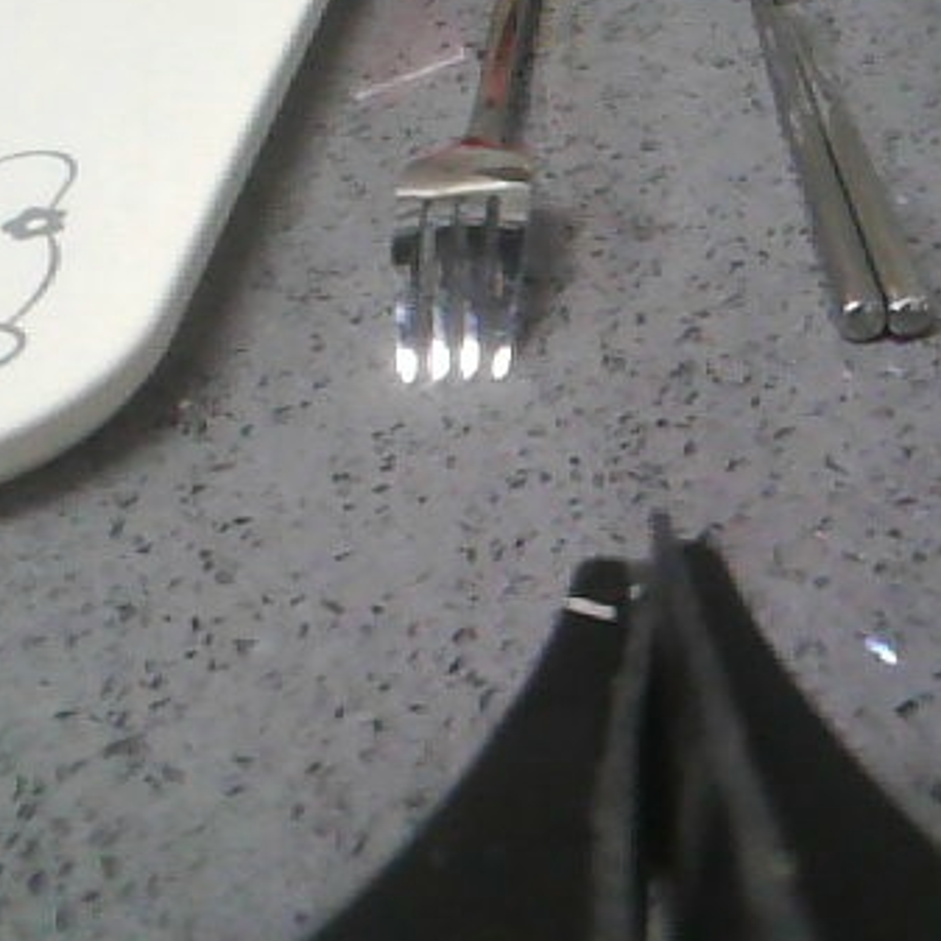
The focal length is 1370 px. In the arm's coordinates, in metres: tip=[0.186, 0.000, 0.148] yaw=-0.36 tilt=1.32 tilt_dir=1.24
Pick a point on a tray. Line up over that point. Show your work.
Tray: pixel (20, 51)
Going straight down, the gripper lands at: (711, 934)
Error right in the picture ≈ -0.149 m
Error up in the picture ≈ 0.216 m
Picture right, in the arm's axes = (cos(yaw), sin(yaw)) = (cos(-0.36), sin(-0.36)) = (0.936, -0.352)
Picture up, in the arm's axes = (-sin(yaw), cos(yaw)) = (0.352, 0.936)
Move = error right × picture right + error up × picture up = -0.149 × (0.936, -0.352) + 0.216 × (0.352, 0.936) = (-0.063, 0.255) m
Goal = tip + move = (0.186, 0.000) + (-0.063, 0.255) = (0.123, 0.255) m
Distance to move = √((-0.063)² + 0.255²) = 0.263 m
Lined up before the move (within 0.02 m)? 0.263 ≥ 0.02, so no
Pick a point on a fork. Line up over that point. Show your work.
Fork: pixel (462, 191)
Going straight down, the gripper lands at: (711, 934)
Error right in the picture ≈ -0.034 m
Error up in the picture ≈ 0.123 m
Picture right, in the arm's axes = (cos(yaw), sin(yaw)) = (cos(-0.36), sin(-0.36)) = (0.936, -0.352)
Picture up, in the arm's axes = (-sin(yaw), cos(yaw)) = (0.352, 0.936)
Move = error right × picture right + error up × picture up = -0.034 × (0.936, -0.352) + 0.123 × (0.352, 0.936) = (0.011, 0.127) m
Goal = tip + move = (0.186, 0.000) + (0.011, 0.127) = (0.197, 0.127) m
Distance to move = √(0.011² + 0.127²) = 0.127 m
Lined up before the move (within 0.02 m)? 0.127 ≥ 0.02, so no
